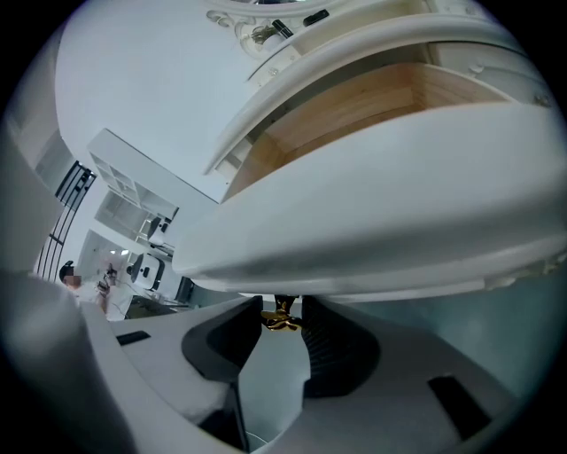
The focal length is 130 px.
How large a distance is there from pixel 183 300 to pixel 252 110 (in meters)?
2.664

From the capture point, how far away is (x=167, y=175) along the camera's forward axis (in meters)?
0.963

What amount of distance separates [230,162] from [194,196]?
1162mm

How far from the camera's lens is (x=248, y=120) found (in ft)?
0.525

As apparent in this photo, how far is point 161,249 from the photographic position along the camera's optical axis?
1.860m

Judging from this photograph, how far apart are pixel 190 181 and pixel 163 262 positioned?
157.5 cm

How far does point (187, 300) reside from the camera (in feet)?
5.935

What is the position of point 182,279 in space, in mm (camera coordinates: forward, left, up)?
(1841, 1698, -856)

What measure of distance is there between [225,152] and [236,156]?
0.042 m

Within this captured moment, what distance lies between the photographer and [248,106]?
143mm

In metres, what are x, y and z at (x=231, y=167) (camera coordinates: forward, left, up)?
(0.290, 0.124, 0.147)

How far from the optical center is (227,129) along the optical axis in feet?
0.593

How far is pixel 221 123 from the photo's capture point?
21.72 inches

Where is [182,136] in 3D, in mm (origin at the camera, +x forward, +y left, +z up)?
(627, 647, 592)

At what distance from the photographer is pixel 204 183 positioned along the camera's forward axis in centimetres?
107.4

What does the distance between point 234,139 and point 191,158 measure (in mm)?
915

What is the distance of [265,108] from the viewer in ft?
0.472
